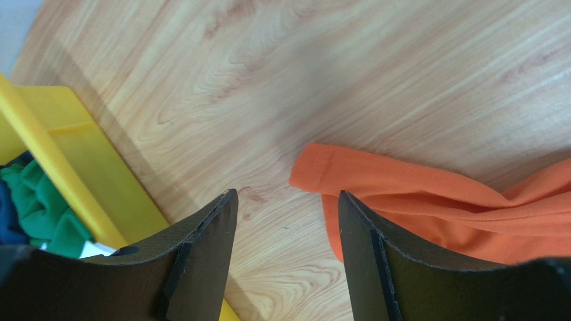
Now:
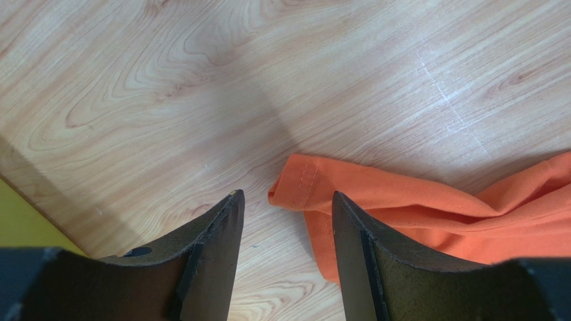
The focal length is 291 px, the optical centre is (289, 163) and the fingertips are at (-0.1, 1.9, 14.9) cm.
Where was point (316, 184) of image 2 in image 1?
[331, 169]
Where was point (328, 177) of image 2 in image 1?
[339, 163]
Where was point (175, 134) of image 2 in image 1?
[225, 127]
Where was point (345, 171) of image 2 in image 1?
[358, 158]
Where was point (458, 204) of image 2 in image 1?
[466, 192]
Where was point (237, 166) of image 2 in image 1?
[269, 154]
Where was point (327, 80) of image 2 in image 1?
[338, 76]
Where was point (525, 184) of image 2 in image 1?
[555, 175]
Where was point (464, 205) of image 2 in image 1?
[472, 193]
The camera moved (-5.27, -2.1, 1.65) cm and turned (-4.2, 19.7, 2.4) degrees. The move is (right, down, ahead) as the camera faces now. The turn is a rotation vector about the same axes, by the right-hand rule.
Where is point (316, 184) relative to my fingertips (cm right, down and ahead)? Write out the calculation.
Same point in image 1: (331, 169)
Lens distortion: small
Corrected for the turn = (331, 169) rotated by (4.2, -19.7, -2.4) degrees = (230, 148)
Parallax in x = 230 - 316 = -86 px
Pixels from centre = 230 - 289 = -59 px
Depth = (focal length * move right - pixels from centre * move ahead) / parallax = (291 * (-5.27) - (-59) * 1.65) / (-86) = (-1533.57 - (-97.35)) / (-86) = -1436.22 / (-86) = 16.7 cm
Right of the camera = (x - centre x) * depth / focal length = (316 - 289) * 16.7 / 291 = 1.5 cm
Down from the camera = (y - centre y) * depth / focal length = (184 - 163) * 16.7 / 291 = 1.2 cm
Offset = (right, down, depth) - fingertips = (1.5, 1.2, 16.7) - (-0.1, 1.9, 14.9) = (1.6, -0.7, 1.8) cm
Between the fingers? no
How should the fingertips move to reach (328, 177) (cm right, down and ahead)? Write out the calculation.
Same point in image 1: (339, 163)
Lens distortion: small
Corrected for the turn = (339, 163) rotated by (4.2, -19.7, -2.4) degrees = (237, 141)
Parallax in x = 237 - 328 = -91 px
Pixels from centre = 237 - 289 = -52 px
Depth = (focal length * move right - pixels from centre * move ahead) / parallax = (291 * (-5.27) - (-52) * 1.65) / (-91) = (-1533.57 - (-85.8)) / (-91) = -1447.77 / (-91) = 15.9 cm
Right of the camera = (x - centre x) * depth / focal length = (328 - 289) * 15.9 / 291 = 2.1 cm
Down from the camera = (y - centre y) * depth / focal length = (177 - 163) * 15.9 / 291 = 0.8 cm
Offset = (right, down, depth) - fingertips = (2.1, 0.8, 15.9) - (-0.1, 1.9, 14.9) = (2.2, -1.1, 1.0) cm
Between the fingers? maybe
